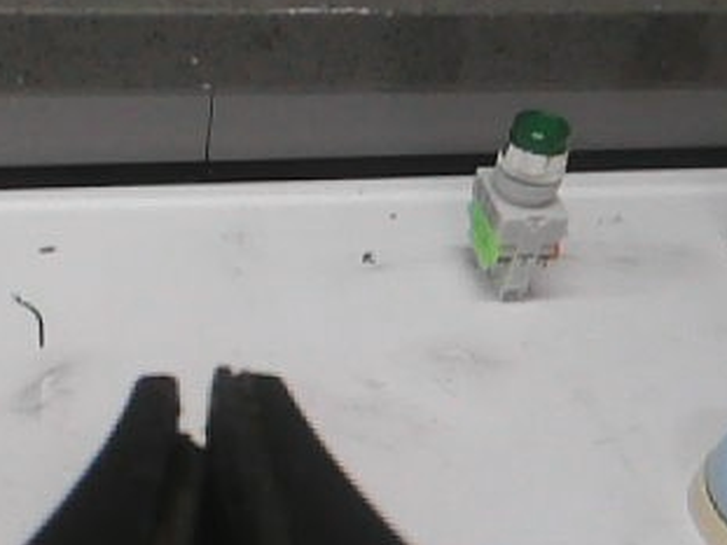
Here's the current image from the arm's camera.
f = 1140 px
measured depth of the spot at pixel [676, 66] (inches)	22
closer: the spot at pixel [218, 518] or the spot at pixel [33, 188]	spot at pixel [218, 518]
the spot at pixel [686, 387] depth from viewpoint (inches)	20
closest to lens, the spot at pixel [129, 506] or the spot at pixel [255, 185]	spot at pixel [129, 506]
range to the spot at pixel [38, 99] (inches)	20
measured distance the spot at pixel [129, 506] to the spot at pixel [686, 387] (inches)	17
